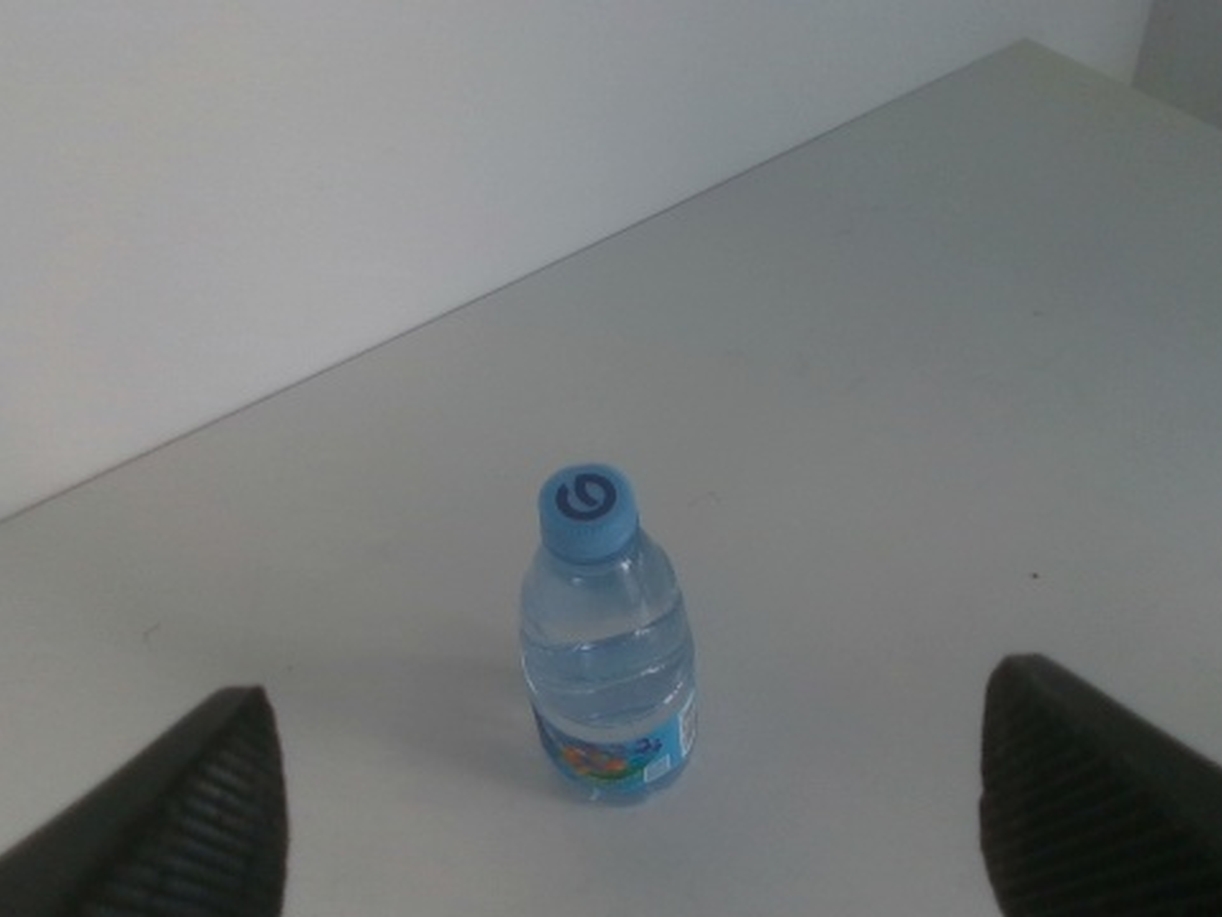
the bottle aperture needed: 0.06 m.
